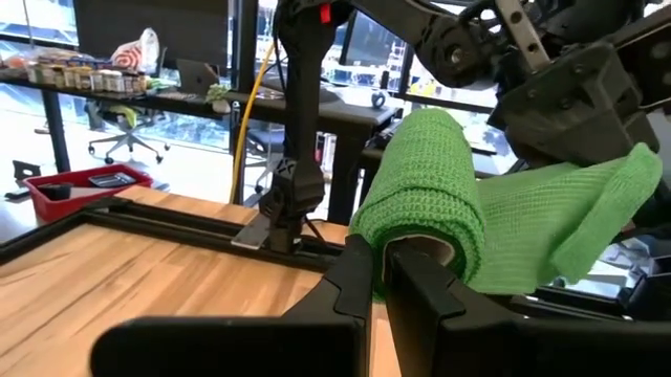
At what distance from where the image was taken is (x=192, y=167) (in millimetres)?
3179

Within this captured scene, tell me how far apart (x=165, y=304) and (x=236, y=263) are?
0.13 meters

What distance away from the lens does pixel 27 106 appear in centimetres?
329.2

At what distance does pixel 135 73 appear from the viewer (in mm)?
2104

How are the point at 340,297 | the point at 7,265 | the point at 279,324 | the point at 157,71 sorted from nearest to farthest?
the point at 279,324 < the point at 340,297 < the point at 7,265 < the point at 157,71

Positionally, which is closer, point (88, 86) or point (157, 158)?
point (88, 86)

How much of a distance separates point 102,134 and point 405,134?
407.3cm

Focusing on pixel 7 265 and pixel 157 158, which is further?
pixel 157 158

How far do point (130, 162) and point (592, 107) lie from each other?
3.53m

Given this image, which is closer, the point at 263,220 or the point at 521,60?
the point at 521,60

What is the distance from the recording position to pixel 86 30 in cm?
311.4

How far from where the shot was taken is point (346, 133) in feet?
2.86

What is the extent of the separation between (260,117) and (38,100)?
140.71 inches

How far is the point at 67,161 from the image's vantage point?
2.52 metres

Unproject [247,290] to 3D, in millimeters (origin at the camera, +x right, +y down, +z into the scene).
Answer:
(-135, 147, 504)

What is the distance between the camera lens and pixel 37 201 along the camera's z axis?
198.8 centimetres

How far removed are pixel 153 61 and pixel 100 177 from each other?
129.5 cm

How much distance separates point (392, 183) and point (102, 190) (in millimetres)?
2465

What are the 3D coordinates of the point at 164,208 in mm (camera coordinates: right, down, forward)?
(-346, 34, 668)

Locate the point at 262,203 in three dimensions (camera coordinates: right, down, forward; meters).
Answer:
(-0.127, 0.020, 0.571)

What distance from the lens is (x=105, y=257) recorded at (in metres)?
0.53

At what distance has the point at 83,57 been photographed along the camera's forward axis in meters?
2.15

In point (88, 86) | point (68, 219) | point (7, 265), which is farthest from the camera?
point (88, 86)
